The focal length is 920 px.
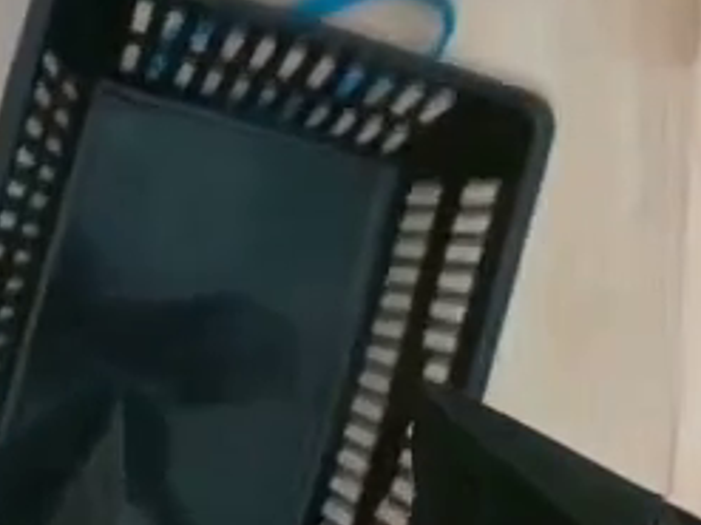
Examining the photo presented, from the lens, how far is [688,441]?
279mm

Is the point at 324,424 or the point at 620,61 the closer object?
the point at 324,424

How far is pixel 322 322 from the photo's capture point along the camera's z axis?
0.247m

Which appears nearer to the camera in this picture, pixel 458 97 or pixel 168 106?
pixel 458 97

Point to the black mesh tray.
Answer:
[236, 344]

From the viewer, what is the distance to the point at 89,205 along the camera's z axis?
0.228m

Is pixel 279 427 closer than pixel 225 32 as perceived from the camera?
No

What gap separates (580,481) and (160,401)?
169 mm

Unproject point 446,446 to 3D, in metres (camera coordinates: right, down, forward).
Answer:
(0.009, 0.019, 0.098)

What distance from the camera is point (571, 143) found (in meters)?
0.268

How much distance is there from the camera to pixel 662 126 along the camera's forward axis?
27.6cm

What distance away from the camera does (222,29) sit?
0.194 metres

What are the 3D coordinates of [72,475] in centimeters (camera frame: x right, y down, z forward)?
(-2.4, 1.8, 7.6)

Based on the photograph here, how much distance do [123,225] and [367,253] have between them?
65 mm

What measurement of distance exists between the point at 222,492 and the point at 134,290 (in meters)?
0.058

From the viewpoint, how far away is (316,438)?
248 mm

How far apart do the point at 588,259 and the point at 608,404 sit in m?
0.041

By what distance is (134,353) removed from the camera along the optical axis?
0.766ft
